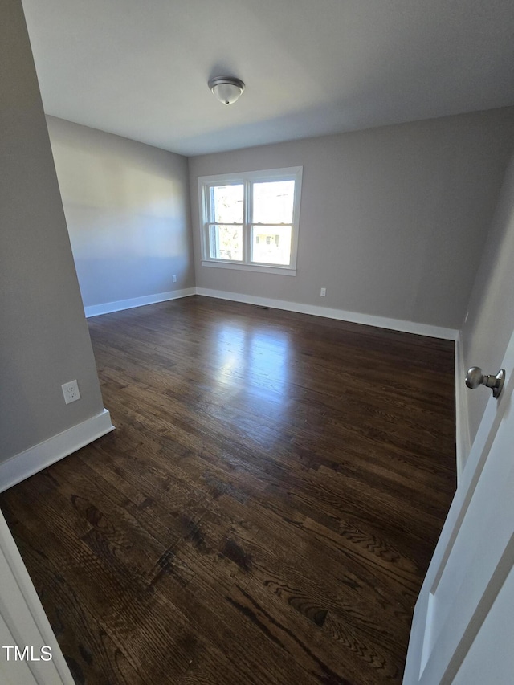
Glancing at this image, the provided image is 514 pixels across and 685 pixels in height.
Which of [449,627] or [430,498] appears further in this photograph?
[430,498]

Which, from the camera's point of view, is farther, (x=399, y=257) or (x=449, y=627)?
(x=399, y=257)

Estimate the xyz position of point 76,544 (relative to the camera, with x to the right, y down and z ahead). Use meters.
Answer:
(-0.76, 0.85, 1.15)

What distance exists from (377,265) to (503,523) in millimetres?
3755

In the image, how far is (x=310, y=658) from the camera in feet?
2.81

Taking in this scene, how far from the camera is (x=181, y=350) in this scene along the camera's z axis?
302 centimetres

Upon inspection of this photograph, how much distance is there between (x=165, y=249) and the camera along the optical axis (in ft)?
16.2

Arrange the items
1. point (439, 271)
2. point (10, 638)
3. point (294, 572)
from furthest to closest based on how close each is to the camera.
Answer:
point (439, 271) → point (294, 572) → point (10, 638)

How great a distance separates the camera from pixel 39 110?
1229 mm

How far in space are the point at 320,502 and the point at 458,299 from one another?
317 centimetres

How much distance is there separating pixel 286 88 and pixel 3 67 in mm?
2169

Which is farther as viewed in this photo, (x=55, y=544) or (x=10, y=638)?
(x=55, y=544)

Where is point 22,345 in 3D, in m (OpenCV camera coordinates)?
(-1.15, 0.02, 1.35)

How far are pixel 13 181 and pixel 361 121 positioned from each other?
347cm

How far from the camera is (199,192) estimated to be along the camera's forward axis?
498 cm

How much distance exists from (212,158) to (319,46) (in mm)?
3196

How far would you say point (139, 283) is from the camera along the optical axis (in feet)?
15.4

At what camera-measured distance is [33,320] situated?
1.37m

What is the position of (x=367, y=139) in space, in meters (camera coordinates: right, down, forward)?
(1.36, -2.50, 3.37)

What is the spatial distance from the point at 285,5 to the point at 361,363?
263 centimetres

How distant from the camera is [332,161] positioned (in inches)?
144

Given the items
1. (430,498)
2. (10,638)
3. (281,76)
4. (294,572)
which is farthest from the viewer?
(281,76)

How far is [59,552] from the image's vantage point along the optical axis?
112 cm
